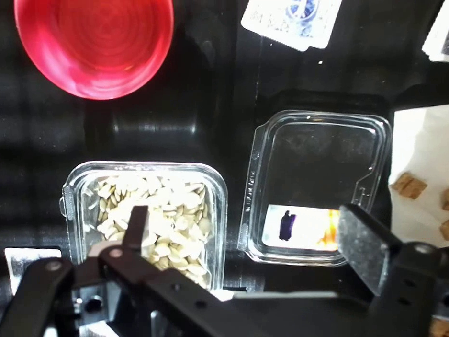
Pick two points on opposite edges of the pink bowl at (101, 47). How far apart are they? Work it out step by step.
True size ≈ 12.1 cm
Opposite edges: (25, 50), (169, 50)
Size in the image = 169 − 25 = 144 px
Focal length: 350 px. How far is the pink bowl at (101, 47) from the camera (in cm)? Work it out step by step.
Distance = focal length × true size / size in the image = 350 × 12.1 / 144 = 29.4 cm
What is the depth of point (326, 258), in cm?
40.6
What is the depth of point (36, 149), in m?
0.366
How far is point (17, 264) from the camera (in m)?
0.425
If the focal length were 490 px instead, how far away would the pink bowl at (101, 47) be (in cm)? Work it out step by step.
Distance = focal length × true size / size in the image = 490 × 12.1 / 144 = 41.2 cm
